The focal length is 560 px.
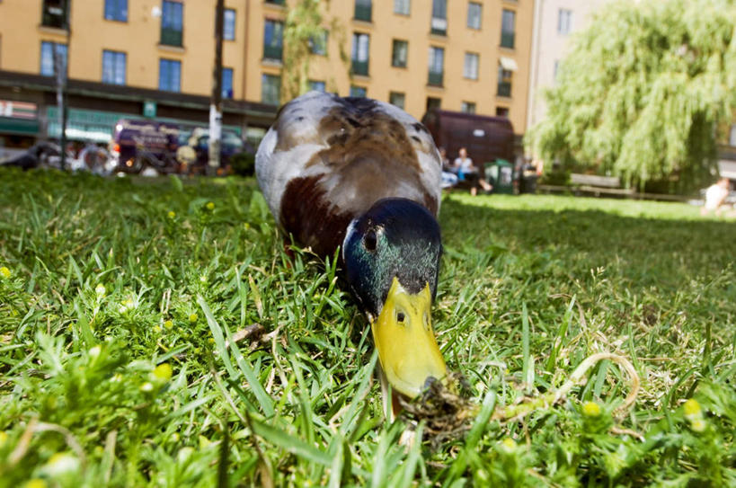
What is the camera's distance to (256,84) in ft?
79.0

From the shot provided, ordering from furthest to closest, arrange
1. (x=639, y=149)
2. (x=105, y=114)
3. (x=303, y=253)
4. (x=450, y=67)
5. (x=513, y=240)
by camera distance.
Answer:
(x=450, y=67)
(x=105, y=114)
(x=639, y=149)
(x=513, y=240)
(x=303, y=253)

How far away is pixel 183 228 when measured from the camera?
2355 mm

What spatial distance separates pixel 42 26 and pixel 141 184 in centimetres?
2019

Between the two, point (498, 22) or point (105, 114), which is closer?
point (105, 114)

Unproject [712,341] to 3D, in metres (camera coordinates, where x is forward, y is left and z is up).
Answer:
(1.66, -1.02, -0.29)

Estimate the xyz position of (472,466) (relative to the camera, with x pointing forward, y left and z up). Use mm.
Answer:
(818, -152, -325)

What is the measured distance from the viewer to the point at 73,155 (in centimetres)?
1598

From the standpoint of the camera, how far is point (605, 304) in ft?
6.29

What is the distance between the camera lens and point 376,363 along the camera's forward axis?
1.22m

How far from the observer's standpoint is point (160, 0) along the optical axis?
2297cm

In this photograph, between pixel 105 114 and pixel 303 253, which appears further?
pixel 105 114

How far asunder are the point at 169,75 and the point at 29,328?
965 inches

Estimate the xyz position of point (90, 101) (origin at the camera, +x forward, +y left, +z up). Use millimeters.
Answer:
(22172, 10982, 5651)

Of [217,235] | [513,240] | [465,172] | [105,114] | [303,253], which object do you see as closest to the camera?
[303,253]

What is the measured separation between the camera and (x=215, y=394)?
3.40 feet

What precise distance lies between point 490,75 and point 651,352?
2820 centimetres

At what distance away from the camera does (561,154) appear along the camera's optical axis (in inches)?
777

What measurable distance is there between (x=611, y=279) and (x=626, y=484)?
1613 mm

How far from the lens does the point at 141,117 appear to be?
23031mm

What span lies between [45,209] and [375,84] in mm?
24781

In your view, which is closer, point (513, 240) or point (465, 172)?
point (513, 240)

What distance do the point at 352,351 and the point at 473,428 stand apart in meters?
0.52
